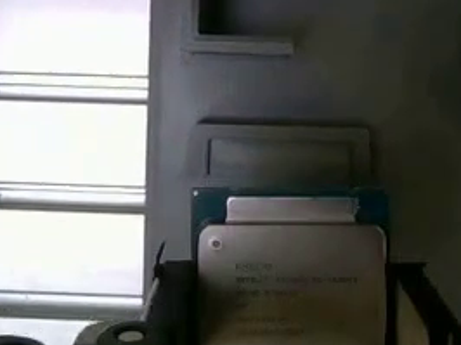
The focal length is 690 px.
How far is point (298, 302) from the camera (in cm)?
15.2
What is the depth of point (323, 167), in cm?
22.5
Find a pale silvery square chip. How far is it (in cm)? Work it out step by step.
Position in the image: (292, 295)
Endpoints: (200, 306), (385, 306)
Span in the image = 385 - 200 = 185 px
Physical span ≈ 4.1 cm
Distance = focal length · physical span / span in the image = 690 · 4.1 / 185 = 15.3 cm
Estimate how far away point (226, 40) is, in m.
0.198
